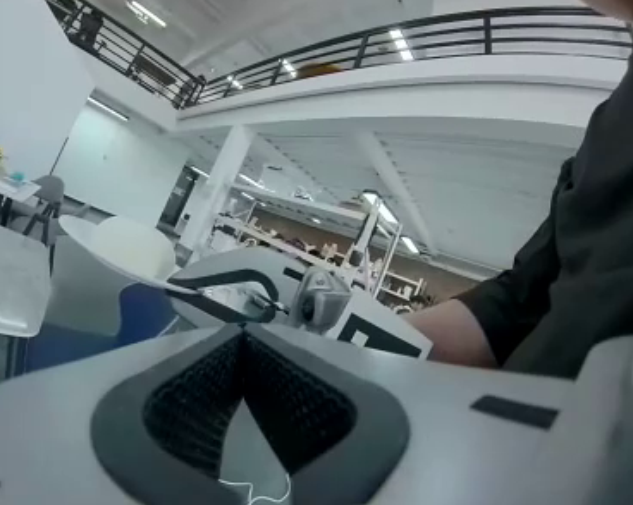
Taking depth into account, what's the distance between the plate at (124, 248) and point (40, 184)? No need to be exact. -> Around 282 centimetres
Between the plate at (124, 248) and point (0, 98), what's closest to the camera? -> The plate at (124, 248)
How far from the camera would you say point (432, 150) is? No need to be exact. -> Around 277 centimetres
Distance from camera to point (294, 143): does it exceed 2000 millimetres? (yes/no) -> Yes
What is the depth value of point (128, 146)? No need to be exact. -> Around 435 centimetres
